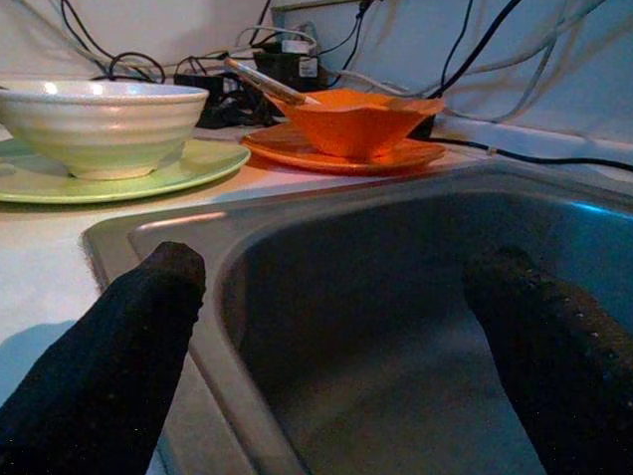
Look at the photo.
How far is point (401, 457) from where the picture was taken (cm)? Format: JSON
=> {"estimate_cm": 31.4}
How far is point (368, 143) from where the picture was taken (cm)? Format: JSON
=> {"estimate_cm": 40.7}
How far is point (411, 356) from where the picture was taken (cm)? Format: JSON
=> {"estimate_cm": 38.6}
